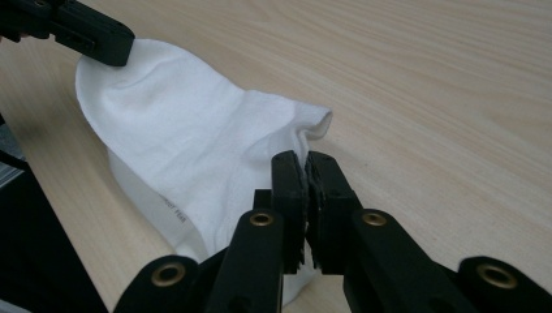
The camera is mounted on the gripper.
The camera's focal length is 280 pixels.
Operator: Checking: how far is pixel [417, 136] from my camera right now?
Robot: 18.3 centimeters.
Operator: Determine the additional camera distance of pixel [121, 221] over pixel [268, 125].
Robot: 4.0 centimeters.
Operator: How far is pixel [482, 162] from me, looking through this camera?
Robot: 16.7 centimeters.
